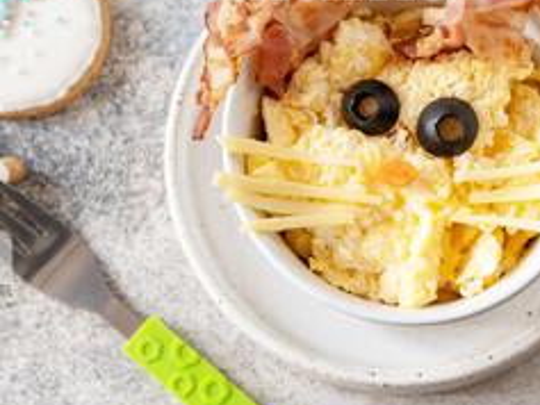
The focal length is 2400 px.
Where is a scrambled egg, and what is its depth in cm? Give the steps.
Pixel: (422, 180)
Edge pixels: (306, 60), (513, 267)
Span in the image = √((513 − 306)² + (267 − 60)²) = 293 px
Physical span ≈ 9.0 cm
Depth = focal length × physical span / span in the image = 2400 × 9.0 / 293 = 73.7 cm
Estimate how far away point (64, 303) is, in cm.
80.4
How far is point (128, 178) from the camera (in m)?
0.822
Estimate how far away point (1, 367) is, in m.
0.805
